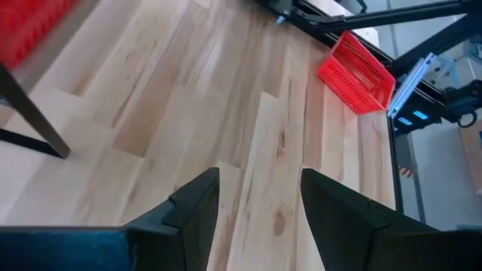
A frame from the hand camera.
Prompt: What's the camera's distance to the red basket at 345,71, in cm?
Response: 46 centimeters

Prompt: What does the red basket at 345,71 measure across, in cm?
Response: 17 centimeters

